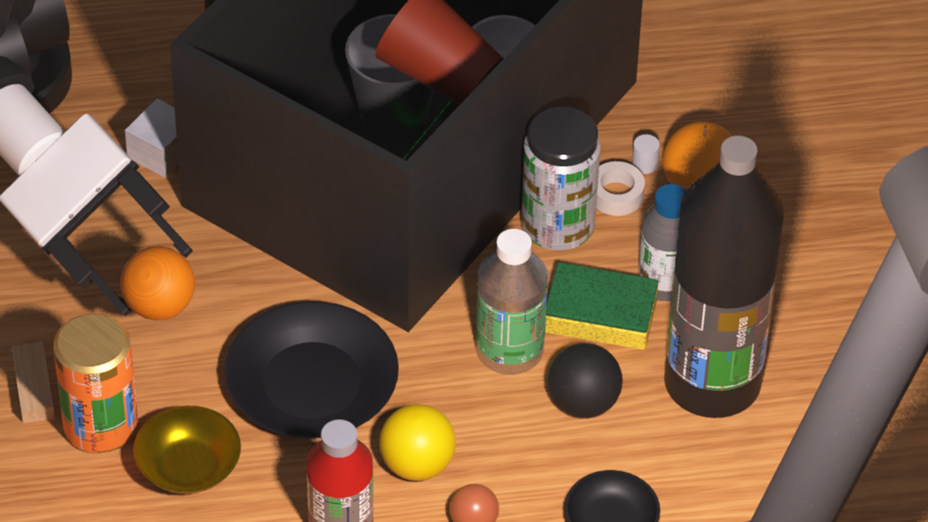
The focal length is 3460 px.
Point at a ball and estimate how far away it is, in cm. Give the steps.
Pixel: (585, 380)
Endpoints: (547, 380), (622, 380)
Size in pixels = 622 - 547 = 75 px
True size ~ 6.6 cm
Distance = focal length * true size / size in pixels = 3460 * 6.6 / 75 = 304.5 cm
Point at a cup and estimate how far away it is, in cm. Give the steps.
Pixel: (437, 49)
Endpoints: (396, 16), (475, 89)
Size in pixels = sqrt((475 - 396)**2 + (89 - 16)**2) = 108 px
True size ~ 9.8 cm
Distance = focal length * true size / size in pixels = 3460 * 9.8 / 108 = 314.0 cm
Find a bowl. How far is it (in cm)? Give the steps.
Pixel: (187, 449)
Endpoints: (133, 449), (240, 449)
Size in pixels = 240 - 133 = 107 px
True size ~ 9.3 cm
Distance = focal length * true size / size in pixels = 3460 * 9.3 / 107 = 300.7 cm
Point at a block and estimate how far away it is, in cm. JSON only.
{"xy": [32, 382], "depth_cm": 307.4}
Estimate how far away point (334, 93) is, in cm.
332.2
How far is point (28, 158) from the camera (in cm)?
309.9
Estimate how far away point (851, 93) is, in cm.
333.7
